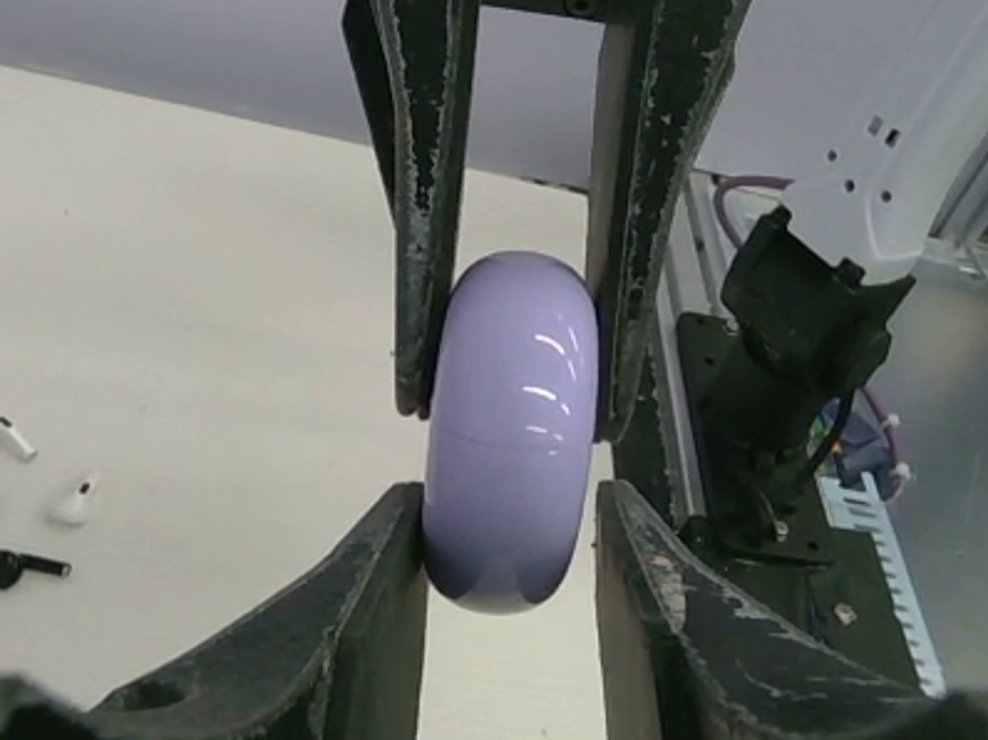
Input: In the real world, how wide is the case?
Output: 20 millimetres.
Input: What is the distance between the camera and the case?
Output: 113 millimetres.
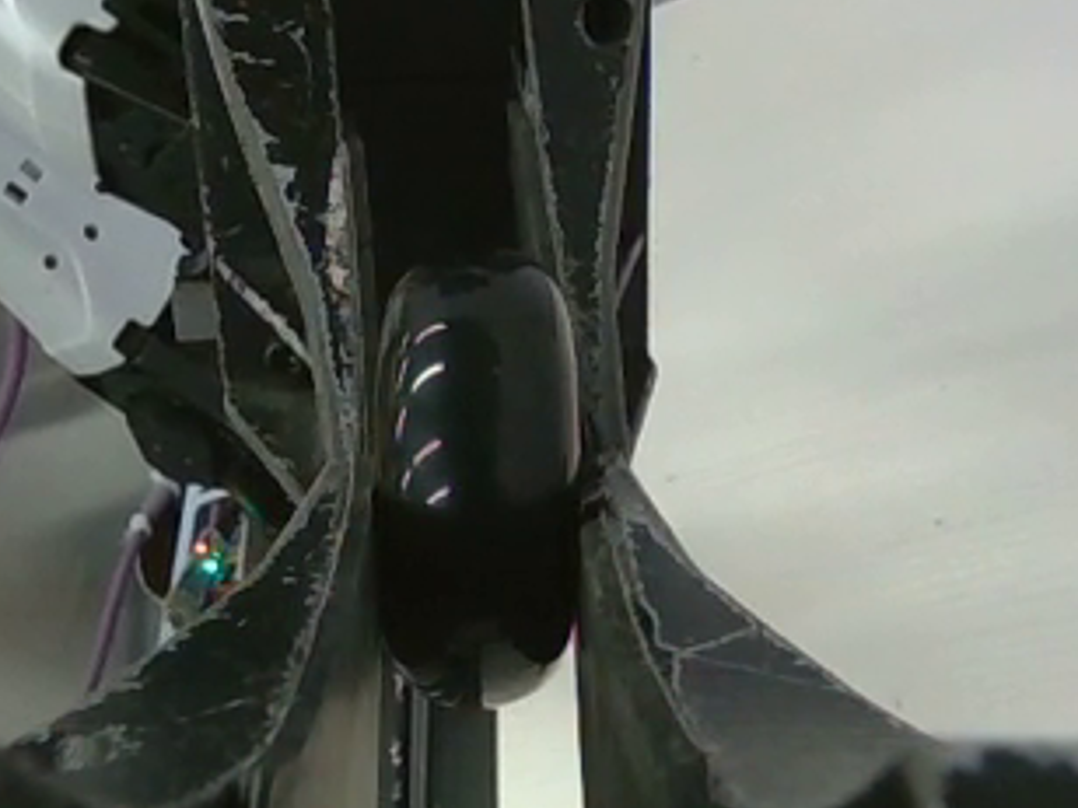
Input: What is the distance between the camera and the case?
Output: 126 millimetres.
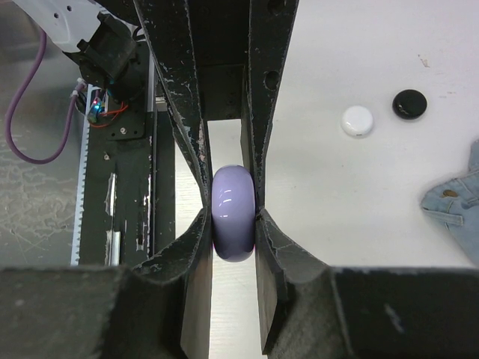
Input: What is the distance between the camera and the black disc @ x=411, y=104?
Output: 451 millimetres.
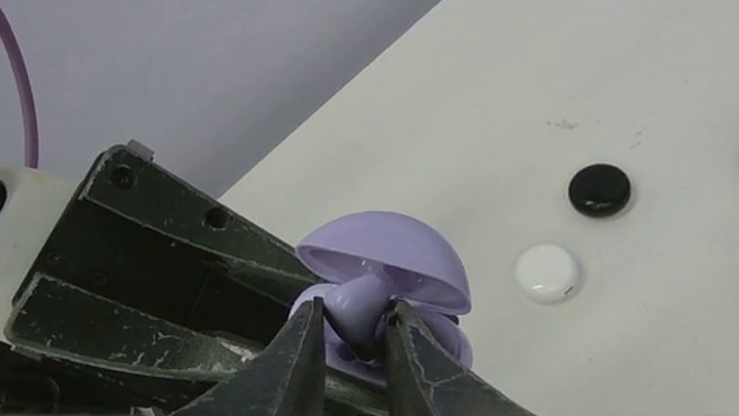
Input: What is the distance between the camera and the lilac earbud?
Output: 148 millimetres.
